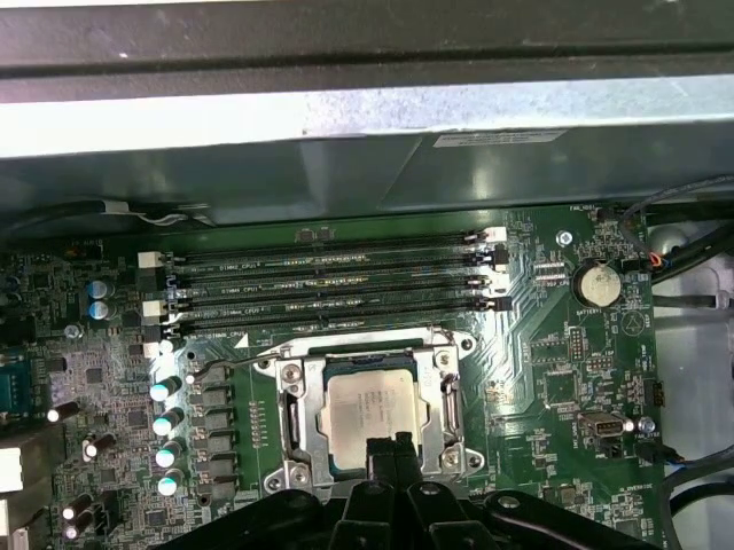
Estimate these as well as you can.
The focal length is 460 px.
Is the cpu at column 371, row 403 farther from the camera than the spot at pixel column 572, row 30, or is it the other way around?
the cpu at column 371, row 403
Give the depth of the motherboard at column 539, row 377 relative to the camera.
21.8 cm
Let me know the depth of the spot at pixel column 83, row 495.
19.9 cm
